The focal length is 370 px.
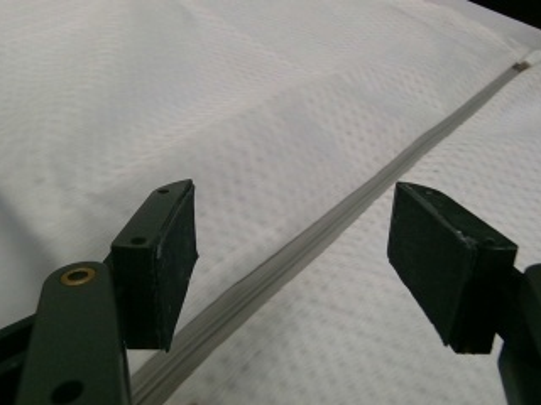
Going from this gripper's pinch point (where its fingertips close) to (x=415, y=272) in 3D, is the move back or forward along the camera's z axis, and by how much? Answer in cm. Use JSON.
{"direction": "back", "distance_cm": 2.2}

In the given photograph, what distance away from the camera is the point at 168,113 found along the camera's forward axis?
19.9cm

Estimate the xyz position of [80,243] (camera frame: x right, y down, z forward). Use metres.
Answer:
(-0.076, 0.016, 0.143)

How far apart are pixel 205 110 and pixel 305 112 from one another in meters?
0.059

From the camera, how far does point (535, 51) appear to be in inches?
12.75

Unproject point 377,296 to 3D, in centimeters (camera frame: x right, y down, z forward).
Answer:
(4.3, 3.8, 15.0)

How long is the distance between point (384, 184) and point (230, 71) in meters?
0.120

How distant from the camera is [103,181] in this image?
0.163 m

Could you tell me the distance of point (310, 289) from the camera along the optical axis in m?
0.149

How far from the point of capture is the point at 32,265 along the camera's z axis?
13.4cm

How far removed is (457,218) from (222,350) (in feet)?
0.295

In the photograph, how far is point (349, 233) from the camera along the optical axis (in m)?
0.169

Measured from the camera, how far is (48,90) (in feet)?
0.637

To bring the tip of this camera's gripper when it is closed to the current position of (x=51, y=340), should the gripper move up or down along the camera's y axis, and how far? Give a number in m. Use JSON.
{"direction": "down", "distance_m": 0.019}

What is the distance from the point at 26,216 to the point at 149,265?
10.8 centimetres

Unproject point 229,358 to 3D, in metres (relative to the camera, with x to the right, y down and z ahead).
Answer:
(-0.015, 0.055, 0.128)

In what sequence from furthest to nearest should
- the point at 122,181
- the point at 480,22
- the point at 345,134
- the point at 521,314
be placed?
the point at 480,22 → the point at 345,134 → the point at 122,181 → the point at 521,314

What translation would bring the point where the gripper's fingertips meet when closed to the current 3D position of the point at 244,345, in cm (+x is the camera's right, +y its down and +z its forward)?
(-1.5, 4.9, 1.9)

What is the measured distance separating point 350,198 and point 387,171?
0.033 metres

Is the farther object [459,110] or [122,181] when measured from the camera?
[459,110]

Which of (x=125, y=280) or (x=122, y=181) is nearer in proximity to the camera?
(x=125, y=280)

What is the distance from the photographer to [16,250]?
0.136m

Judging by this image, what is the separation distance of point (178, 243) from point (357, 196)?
4.67 inches

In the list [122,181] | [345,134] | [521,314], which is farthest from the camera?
[345,134]

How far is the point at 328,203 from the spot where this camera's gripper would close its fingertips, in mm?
70

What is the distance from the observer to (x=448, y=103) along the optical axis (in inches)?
9.94

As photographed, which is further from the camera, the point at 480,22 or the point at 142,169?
the point at 480,22
